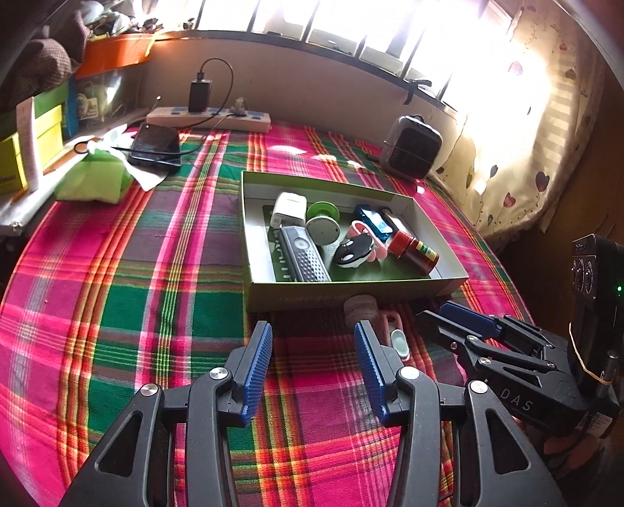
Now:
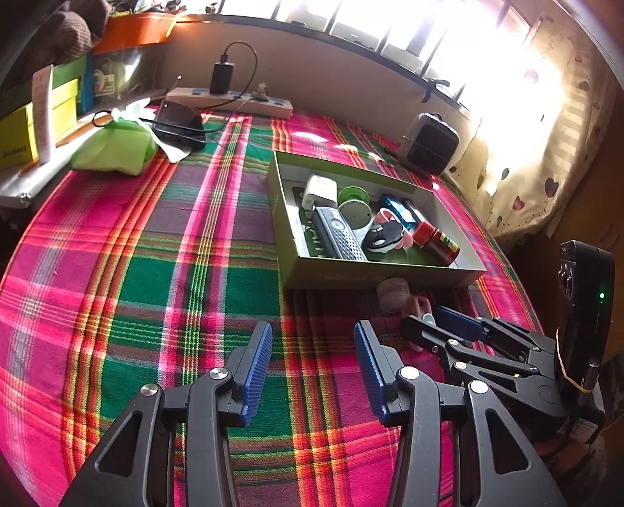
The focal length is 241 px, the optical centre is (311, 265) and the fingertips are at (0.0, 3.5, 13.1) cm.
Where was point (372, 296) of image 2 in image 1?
[339, 314]
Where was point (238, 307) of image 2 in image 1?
[204, 331]
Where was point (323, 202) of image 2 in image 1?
[290, 220]
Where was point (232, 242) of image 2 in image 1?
[200, 267]
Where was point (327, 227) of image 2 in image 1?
[290, 247]
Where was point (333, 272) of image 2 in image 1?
[293, 294]
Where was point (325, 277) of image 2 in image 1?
[286, 300]
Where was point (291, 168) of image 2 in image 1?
[261, 187]
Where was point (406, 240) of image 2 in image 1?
[380, 252]
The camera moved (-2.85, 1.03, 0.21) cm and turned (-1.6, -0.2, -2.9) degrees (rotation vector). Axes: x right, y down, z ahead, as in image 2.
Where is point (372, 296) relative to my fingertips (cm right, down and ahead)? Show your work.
In image 1: (339, 314)
Lens distortion: small
Corrected for the turn = (339, 314) rotated by (1.6, 0.2, 2.9) degrees = (337, 308)
Parallax in x = 337 - 372 = -35 px
Pixels from centre = 337 - 311 = 26 px
Depth = (focal length * move right - pixels from centre * move ahead) / parallax = (241 * (-2.85) - 26 * 0.21) / (-35) = (-686.85 - 5.46) / (-35) = -692.31 / (-35) = 19.8 cm
Right of the camera: about 5.2 cm
Down from the camera: about 2.6 cm
Offset = (right, down, depth) - fingertips = (5.2, 2.6, 19.8) - (0.0, 3.5, 13.1) = (5.2, -0.9, 6.7) cm
Would closing now pinch that exact spot? no
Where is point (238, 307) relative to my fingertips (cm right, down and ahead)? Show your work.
In image 1: (204, 331)
Lens distortion: too large to triangulate
Depth: about 15.1 cm
Right of the camera: about -4.8 cm
Down from the camera: about 2.8 cm
Offset = (right, down, depth) - fingertips = (-4.8, 2.8, 15.1) - (0.0, 3.5, 13.1) = (-4.8, -0.7, 2.0) cm
Would closing now pinch that exact spot? no
